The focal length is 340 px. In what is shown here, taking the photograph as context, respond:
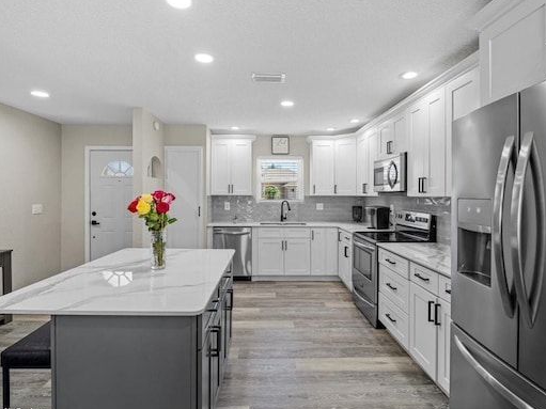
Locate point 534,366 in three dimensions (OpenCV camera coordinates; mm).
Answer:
(856, 531, 1129)

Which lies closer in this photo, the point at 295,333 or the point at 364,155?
the point at 295,333

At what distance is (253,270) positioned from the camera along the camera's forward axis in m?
5.48

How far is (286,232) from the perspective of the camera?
5.49 metres

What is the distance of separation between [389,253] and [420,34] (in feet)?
5.91

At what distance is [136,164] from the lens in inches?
173

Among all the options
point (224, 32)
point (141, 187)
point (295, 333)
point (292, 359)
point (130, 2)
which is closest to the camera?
point (130, 2)

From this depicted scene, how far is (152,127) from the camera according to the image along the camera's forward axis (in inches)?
188

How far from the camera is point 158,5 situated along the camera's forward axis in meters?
2.00

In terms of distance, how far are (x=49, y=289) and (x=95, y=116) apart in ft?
12.5

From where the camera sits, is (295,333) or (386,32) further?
(295,333)

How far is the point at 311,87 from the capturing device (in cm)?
343

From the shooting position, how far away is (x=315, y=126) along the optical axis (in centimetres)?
533

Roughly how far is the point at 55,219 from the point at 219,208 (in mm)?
2556

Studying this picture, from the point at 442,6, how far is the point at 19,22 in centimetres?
260

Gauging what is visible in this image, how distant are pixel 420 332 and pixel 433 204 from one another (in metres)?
1.59

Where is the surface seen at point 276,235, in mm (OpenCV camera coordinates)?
(50, 495, 5491)

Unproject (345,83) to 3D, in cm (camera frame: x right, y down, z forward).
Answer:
(70, -117, 333)

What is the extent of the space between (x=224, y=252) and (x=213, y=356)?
3.65 feet

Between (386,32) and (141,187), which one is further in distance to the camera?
(141,187)

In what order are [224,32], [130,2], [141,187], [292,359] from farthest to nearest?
[141,187], [292,359], [224,32], [130,2]

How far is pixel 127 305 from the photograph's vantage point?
1.49 m

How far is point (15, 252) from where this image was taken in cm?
444
